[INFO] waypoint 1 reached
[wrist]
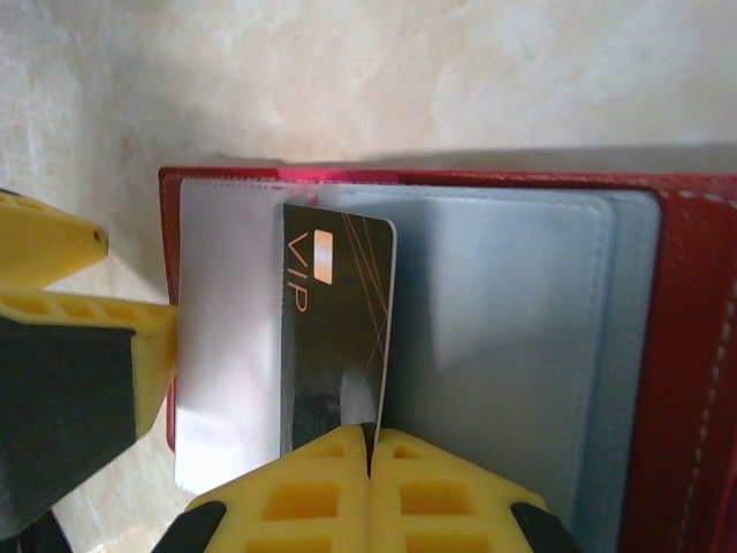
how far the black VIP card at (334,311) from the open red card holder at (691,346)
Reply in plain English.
The real-world distance between the black VIP card at (334,311) and the open red card holder at (691,346) is approximately 6.2 centimetres.
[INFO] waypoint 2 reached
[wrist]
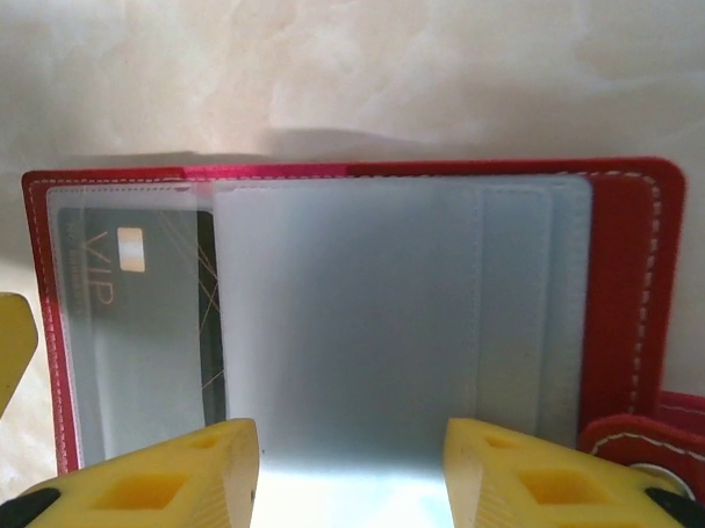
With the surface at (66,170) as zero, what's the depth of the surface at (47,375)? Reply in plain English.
Depth-wise, the surface at (47,375) exceeds the surface at (66,170) by 2.1 centimetres.
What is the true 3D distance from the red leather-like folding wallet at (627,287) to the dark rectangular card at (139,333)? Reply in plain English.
Taking depth into account, the red leather-like folding wallet at (627,287) and the dark rectangular card at (139,333) are 11.3 centimetres apart.
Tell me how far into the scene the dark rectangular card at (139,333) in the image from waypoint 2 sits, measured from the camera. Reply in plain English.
Seen from the camera, the dark rectangular card at (139,333) in the image from waypoint 2 lies at a depth of 12.1 centimetres.
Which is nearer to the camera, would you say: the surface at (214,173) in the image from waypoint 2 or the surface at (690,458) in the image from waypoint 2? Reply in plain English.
Looking at the surface at (214,173) in the image from waypoint 2 and the surface at (690,458) in the image from waypoint 2, what sits nearer the lens is the surface at (690,458) in the image from waypoint 2.
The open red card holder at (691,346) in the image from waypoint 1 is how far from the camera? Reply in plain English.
Looking through the camera, the open red card holder at (691,346) in the image from waypoint 1 is about 6.3 centimetres away.
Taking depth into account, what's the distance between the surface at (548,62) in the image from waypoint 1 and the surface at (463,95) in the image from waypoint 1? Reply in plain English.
A string stretched from the surface at (548,62) in the image from waypoint 1 to the surface at (463,95) in the image from waypoint 1 would measure 1.6 centimetres.
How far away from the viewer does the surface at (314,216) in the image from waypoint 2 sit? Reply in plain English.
Relative to the camera, the surface at (314,216) in the image from waypoint 2 sits at a depth of 9.7 centimetres.
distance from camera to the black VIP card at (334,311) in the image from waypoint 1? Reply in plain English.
The distance between the lens and the black VIP card at (334,311) in the image from waypoint 1 is 9.6 centimetres.
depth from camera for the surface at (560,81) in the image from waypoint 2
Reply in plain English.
The distance from the camera to the surface at (560,81) in the image from waypoint 2 is 8.0 centimetres.
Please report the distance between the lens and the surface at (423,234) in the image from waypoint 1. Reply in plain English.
By my estimate, the surface at (423,234) in the image from waypoint 1 is 8.5 centimetres from the camera.
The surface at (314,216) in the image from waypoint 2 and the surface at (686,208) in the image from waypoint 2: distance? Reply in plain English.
The surface at (686,208) in the image from waypoint 2 lies at a distance from the surface at (314,216) in the image from waypoint 2 of about 6.7 centimetres.
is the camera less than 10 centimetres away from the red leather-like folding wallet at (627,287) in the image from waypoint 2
yes
